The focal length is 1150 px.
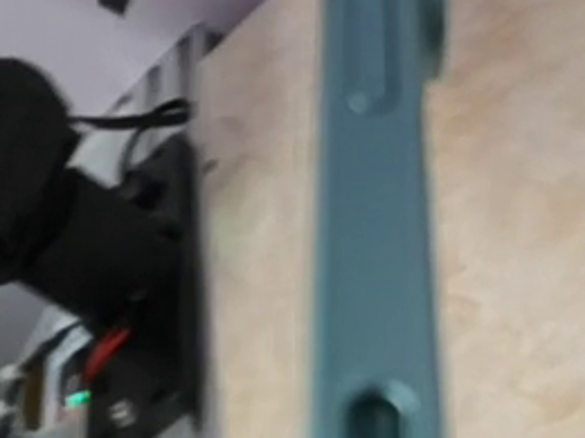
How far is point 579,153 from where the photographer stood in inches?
15.34

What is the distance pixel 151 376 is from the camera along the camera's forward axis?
1.640ft

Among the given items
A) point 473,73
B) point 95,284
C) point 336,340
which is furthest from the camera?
point 95,284

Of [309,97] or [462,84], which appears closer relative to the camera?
[462,84]

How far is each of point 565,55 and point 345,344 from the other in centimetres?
37.5

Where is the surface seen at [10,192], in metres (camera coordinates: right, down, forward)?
(-0.120, -0.011, 0.484)

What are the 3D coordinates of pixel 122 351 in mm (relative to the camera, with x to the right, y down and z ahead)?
(-79, 62, 534)

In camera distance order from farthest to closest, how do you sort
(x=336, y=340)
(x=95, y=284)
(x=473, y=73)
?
(x=95, y=284) → (x=473, y=73) → (x=336, y=340)

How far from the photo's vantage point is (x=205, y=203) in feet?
1.908

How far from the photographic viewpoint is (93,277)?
0.530 meters

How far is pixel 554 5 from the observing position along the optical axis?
1.467 feet

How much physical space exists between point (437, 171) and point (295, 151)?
0.362 feet

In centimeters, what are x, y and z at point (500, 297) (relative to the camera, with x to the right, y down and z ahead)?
(7.0, 2.7, 38.2)

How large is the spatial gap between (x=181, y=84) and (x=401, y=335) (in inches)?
25.01

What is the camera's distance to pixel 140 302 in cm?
54.0

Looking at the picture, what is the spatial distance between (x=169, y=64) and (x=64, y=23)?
0.078m

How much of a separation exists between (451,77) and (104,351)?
206 mm

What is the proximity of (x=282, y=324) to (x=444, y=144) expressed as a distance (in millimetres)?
99

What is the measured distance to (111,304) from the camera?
1.773 ft

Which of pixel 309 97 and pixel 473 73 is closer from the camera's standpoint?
pixel 473 73

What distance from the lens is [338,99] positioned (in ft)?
0.275

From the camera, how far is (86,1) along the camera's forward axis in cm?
72.9
